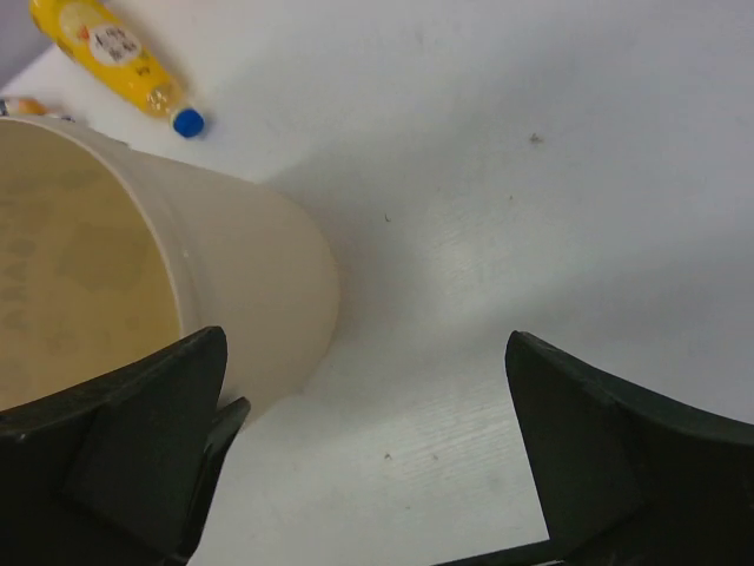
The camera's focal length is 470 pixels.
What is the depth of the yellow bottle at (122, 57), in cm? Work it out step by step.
Real size ~ 5.7 cm
Edges: (102, 81), (138, 39)
Size in the image = sqrt((138 - 102)**2 + (81 - 39)**2) = 55 px
Distance = focal length * real size / size in the image = 470 * 5.7 / 55 = 48.7 cm
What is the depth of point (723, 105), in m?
0.337
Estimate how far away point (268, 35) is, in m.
0.466
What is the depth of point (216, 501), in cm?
50.3
